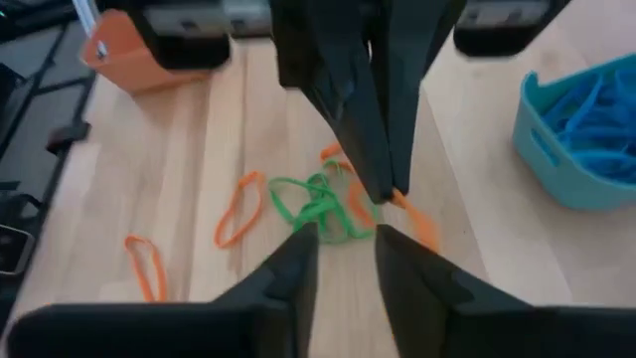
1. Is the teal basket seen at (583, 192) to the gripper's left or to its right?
right
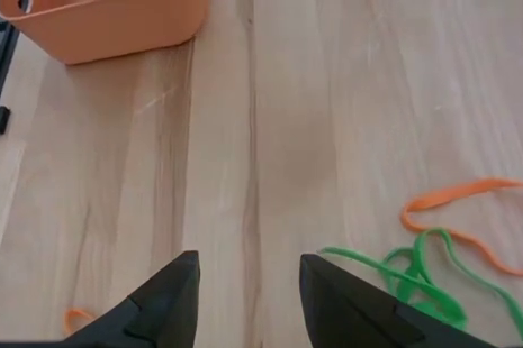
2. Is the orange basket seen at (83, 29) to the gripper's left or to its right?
left
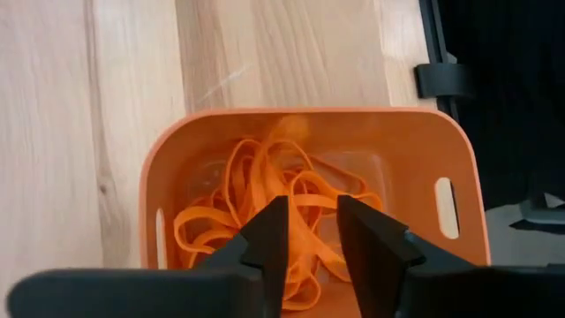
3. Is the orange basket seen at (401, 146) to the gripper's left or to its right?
right
